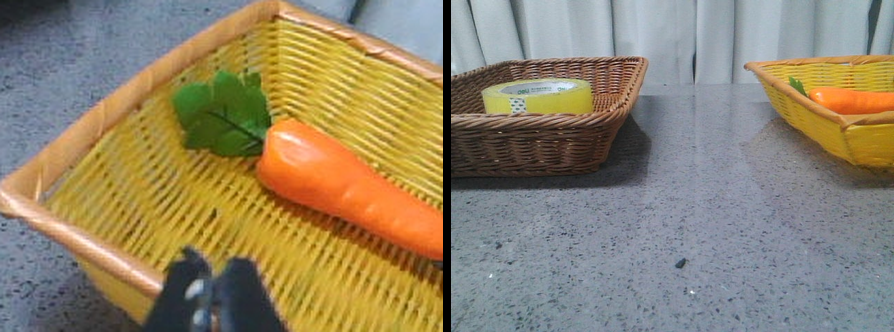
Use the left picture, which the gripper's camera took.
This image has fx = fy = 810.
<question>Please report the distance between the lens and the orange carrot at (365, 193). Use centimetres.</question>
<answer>About 41.9 centimeters.</answer>
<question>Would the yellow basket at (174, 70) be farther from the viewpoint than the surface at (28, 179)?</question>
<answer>Yes.</answer>
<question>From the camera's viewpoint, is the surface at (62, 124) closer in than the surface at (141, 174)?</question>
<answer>No.</answer>
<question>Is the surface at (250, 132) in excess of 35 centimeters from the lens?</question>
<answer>Yes.</answer>
